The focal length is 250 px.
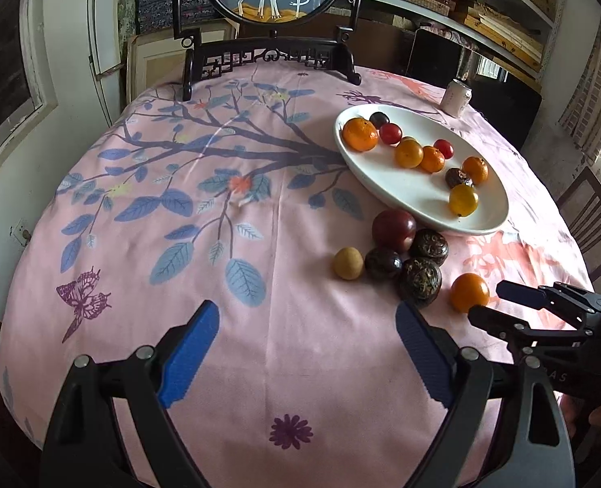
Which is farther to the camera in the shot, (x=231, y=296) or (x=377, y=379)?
(x=231, y=296)

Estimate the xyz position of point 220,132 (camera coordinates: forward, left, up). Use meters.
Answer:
(0.301, 0.109, 0.149)

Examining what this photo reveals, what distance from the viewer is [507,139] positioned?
1069 millimetres

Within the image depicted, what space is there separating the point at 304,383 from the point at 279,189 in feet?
0.578

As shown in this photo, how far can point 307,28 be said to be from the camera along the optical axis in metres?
0.838

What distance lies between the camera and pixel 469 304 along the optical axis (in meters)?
0.168

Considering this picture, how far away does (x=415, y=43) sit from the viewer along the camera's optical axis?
0.792m

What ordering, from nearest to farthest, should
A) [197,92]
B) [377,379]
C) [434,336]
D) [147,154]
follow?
[434,336], [377,379], [147,154], [197,92]

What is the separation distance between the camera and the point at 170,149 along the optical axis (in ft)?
0.899

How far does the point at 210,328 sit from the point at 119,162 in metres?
0.287

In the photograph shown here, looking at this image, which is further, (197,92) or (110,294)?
(197,92)

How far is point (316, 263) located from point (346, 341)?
0.219 feet

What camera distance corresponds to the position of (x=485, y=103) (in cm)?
135.0

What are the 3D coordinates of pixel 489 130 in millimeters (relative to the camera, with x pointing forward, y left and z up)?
(455, -489, 289)

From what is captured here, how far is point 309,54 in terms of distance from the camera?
0.447 m

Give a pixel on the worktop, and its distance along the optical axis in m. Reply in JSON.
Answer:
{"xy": [185, 236], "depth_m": 0.200}

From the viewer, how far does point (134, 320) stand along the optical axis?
5.95 inches

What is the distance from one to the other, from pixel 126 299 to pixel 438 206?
32.3 centimetres
